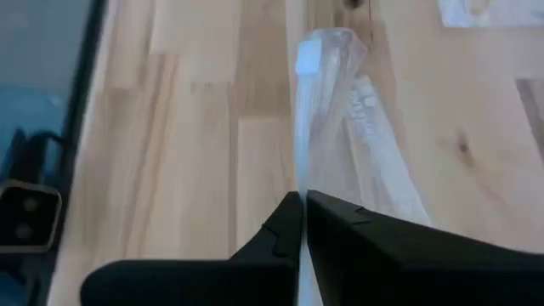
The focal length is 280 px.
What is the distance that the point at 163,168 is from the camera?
0.724ft

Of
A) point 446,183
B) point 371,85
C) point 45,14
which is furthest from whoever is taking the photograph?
point 45,14

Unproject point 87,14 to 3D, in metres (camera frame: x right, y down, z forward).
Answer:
(-0.193, -0.144, 0.282)

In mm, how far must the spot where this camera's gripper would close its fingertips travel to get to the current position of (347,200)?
102

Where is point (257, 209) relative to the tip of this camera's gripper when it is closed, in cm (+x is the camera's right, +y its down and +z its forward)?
(-2.2, 2.2, 9.5)

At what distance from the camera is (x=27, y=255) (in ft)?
0.610

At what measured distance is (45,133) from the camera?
22.1cm

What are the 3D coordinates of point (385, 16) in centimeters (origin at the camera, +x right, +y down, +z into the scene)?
(10.0, -12.3, 24.4)

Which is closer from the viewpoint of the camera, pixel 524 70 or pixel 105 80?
pixel 524 70

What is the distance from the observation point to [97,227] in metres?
0.210

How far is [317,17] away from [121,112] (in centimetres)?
19.6

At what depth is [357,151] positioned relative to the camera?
0.210 m

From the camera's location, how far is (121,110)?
0.241 m

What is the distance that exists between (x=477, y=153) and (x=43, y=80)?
0.385 m

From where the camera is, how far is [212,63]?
247mm

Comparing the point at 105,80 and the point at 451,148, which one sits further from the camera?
the point at 105,80

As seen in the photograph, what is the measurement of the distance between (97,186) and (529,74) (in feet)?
1.166

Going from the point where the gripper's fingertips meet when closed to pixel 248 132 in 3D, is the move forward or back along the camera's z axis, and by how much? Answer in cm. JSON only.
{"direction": "forward", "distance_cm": 11.4}

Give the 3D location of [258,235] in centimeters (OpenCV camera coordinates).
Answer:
(-0.4, 2.0, 6.8)

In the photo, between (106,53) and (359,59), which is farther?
(106,53)

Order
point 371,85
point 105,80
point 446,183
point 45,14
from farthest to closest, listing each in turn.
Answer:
1. point 45,14
2. point 105,80
3. point 371,85
4. point 446,183

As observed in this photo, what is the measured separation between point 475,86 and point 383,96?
0.072m

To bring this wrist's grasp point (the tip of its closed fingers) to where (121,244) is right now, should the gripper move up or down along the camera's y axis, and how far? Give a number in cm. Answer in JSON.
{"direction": "down", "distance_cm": 4.9}

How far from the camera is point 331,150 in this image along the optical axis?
21.3 centimetres

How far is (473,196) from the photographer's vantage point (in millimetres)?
192

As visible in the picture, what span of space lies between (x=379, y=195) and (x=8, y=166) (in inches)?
10.22

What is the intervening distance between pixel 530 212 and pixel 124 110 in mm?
321
